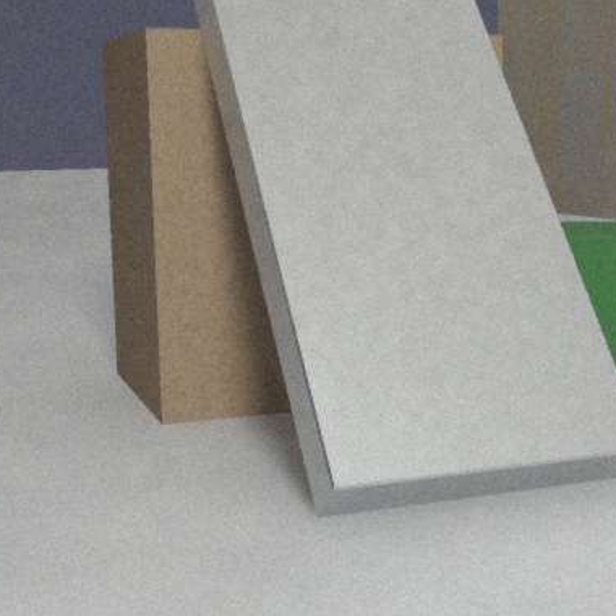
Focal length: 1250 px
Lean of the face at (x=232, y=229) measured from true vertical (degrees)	0
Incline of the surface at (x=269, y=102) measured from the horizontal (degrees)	49
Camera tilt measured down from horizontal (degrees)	9
